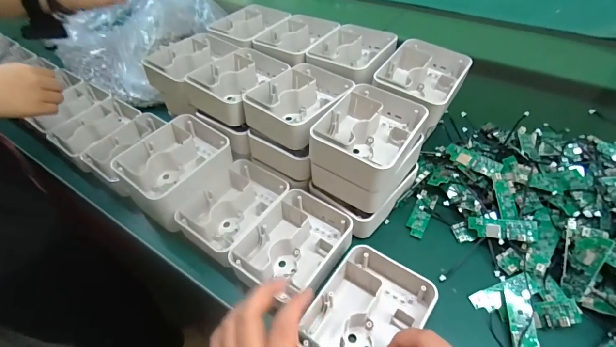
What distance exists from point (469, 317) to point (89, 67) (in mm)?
783

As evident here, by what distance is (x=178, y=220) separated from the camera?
42.5 centimetres

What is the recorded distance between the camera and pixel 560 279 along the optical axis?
0.361 metres

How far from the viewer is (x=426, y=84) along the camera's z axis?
486mm

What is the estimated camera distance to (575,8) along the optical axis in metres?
0.755

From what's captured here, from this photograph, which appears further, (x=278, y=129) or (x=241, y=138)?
(x=241, y=138)

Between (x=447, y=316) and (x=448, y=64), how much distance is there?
337 mm

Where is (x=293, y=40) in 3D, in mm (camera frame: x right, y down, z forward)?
(-24, -213, 543)

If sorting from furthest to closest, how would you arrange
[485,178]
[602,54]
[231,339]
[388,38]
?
1. [602,54]
2. [388,38]
3. [485,178]
4. [231,339]

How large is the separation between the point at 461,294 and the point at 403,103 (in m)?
0.231

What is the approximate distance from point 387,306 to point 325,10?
3.147ft

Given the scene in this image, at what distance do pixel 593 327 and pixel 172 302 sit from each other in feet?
3.063

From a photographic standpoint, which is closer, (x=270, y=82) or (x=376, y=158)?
(x=376, y=158)

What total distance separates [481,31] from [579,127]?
0.434 m

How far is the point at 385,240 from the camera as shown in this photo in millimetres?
425

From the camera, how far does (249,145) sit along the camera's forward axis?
463 mm

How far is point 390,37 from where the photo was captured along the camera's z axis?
0.519 meters

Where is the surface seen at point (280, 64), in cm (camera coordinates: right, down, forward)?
(-4.1, -16.6, 51.3)

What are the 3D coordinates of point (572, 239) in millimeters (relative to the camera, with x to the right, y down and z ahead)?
(286, 71, 366)

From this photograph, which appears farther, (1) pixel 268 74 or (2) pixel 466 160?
(1) pixel 268 74

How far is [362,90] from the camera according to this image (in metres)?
0.431

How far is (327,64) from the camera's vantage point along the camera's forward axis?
0.479m

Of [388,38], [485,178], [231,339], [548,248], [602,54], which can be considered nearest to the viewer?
[231,339]
